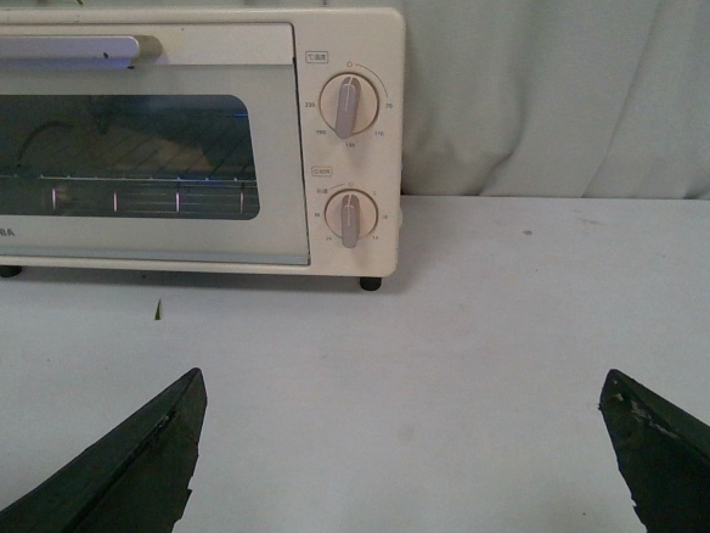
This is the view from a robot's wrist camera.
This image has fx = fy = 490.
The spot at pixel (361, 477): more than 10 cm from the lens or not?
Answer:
yes
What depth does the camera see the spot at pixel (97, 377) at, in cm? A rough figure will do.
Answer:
31 cm
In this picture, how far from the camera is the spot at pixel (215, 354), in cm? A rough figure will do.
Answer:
33 cm
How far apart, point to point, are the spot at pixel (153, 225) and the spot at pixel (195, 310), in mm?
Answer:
71 mm
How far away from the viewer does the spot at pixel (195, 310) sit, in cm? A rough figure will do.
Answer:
37 cm
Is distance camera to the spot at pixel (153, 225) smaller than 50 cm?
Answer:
yes
